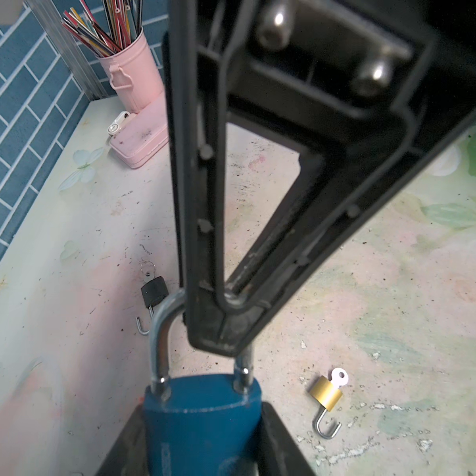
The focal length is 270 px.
Suppose the brass padlock seen at 327,392 was accidentally set down in the blue padlock seen at 200,410's spot. To return it, should it go left or right in this view? Answer: Right
Would the claim 'the blue padlock seen at 200,410 sits to the left of the brass padlock seen at 327,392 from the camera's view' be accurate? Answer: Yes
Which side of the pink cup seen at 131,70 would you tap to send it away from the middle of the picture, left or right? Answer: Right
